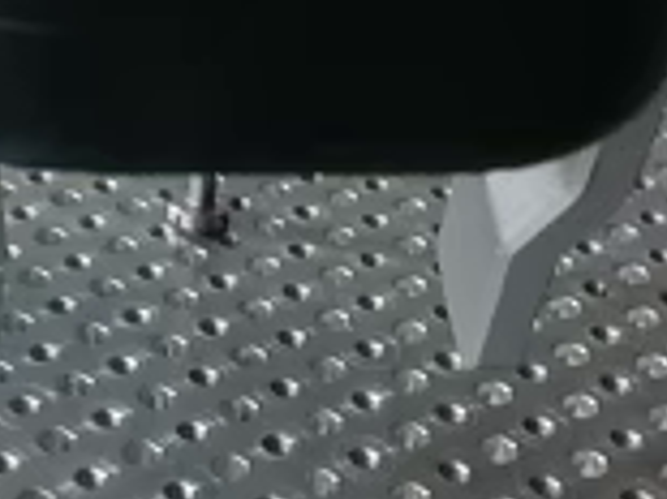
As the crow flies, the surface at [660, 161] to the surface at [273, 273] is 0.143 metres.
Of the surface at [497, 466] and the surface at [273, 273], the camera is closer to the surface at [497, 466].
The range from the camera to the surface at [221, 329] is 0.339 metres.
